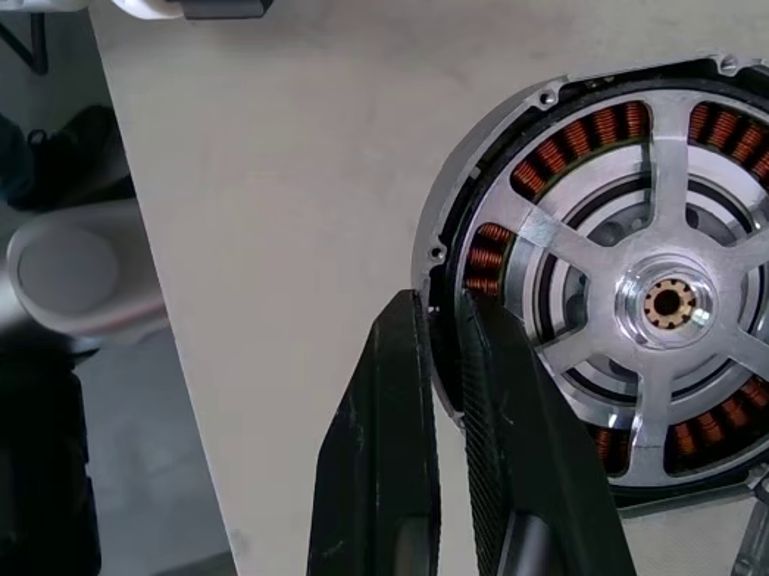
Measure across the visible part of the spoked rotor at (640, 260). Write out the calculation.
Actual size ≈ 6.9 cm
Opposite edges: (614, 75), (673, 488)
Size in the image = √((673 - 614)² + (488 - 75)²) = 417 px
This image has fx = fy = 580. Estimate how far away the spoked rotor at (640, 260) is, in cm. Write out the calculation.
Depth = focal length × actual size / size in the image = 580 × 6.9 / 417 = 9.6 cm
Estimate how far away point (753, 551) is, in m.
0.099
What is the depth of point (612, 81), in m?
0.094
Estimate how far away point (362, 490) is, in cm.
6.1
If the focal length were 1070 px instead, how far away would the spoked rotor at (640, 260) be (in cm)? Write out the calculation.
Depth = focal length × actual size / size in the image = 1070 × 6.9 / 417 = 17.7 cm
